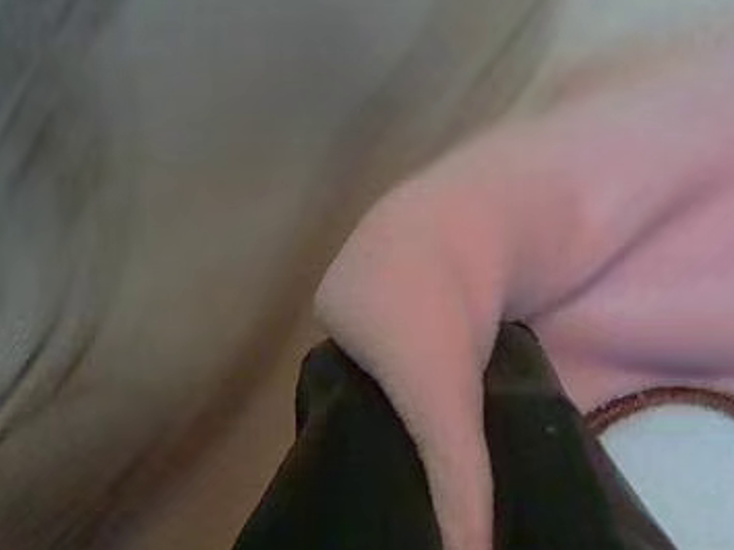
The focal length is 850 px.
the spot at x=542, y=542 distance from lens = 0.062 metres.
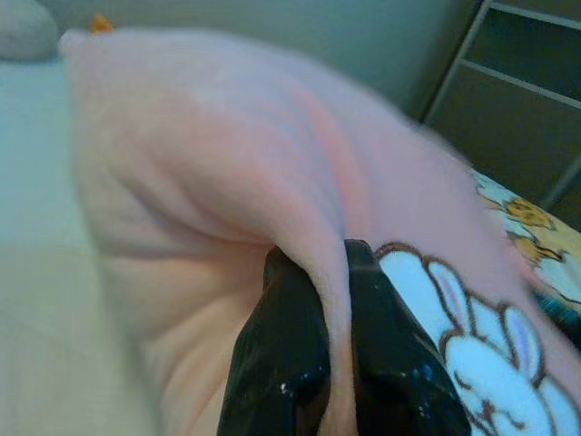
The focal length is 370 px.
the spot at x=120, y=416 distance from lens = 0.274 metres.
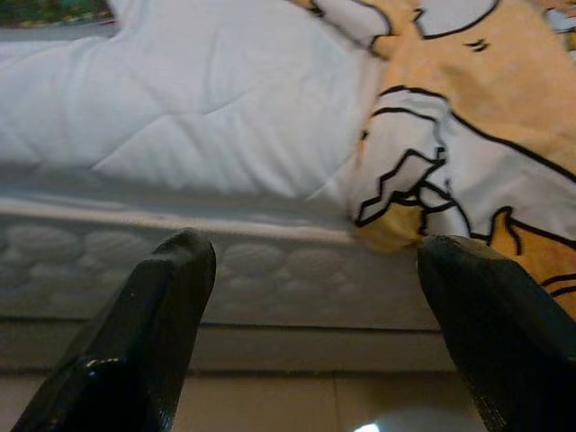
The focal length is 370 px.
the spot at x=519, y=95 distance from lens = 0.338 metres.
